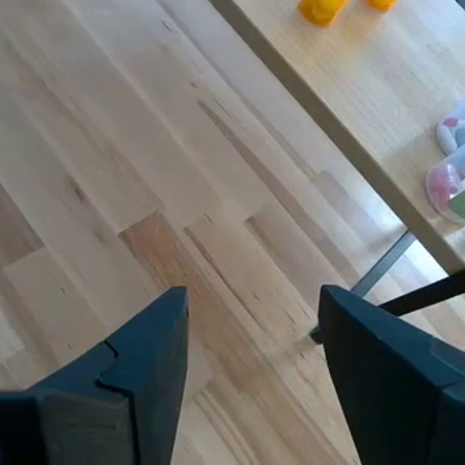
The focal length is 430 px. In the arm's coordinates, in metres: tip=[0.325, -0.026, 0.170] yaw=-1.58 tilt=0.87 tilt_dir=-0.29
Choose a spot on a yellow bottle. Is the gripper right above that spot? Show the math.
Yellow bottle: pixel (321, 12)
Where the gripper would land: (146, 384)
Gap right in the picture ≈ 0.057 m
Gap up in the picture ≈ 0.181 m
Picture right, in the arm's axes = (cos(yaw), sin(yaw)) = (cos(-1.58), sin(-1.58)) = (-0.009, -1.000)
Picture up, in the arm's axes = (-sin(yaw), cos(yaw)) = (1.000, -0.009)
Move = gap right × picture right + gap up × picture up = 0.057 × (-0.009, -1.000) + 0.181 × (1.000, -0.009) = (0.180, -0.059) m
Goal = tip + move = (0.325, -0.026) + (0.180, -0.059) = (0.505, -0.085) m
Length of the move = √(0.180² + (-0.059)²) = 0.189 m
Lined up (within 0.02 m)? 0.189 ≥ 0.02, so no
